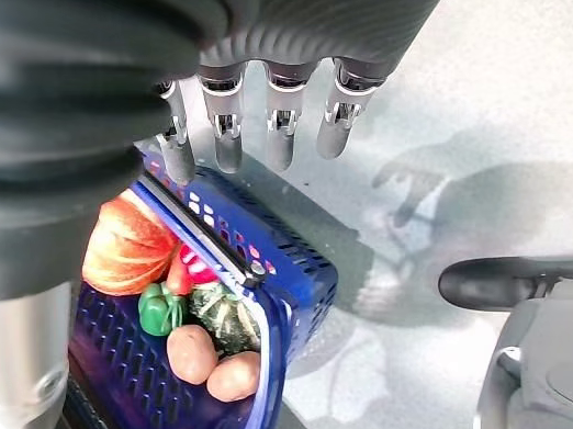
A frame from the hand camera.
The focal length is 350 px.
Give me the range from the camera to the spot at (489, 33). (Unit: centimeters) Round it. Around 55cm.
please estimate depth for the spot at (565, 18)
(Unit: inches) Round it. Around 20in.
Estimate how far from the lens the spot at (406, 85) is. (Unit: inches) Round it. Around 23in.
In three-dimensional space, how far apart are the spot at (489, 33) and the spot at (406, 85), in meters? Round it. Around 0.12m.
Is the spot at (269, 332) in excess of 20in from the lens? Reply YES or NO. NO.
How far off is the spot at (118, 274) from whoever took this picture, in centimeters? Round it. Around 48cm.
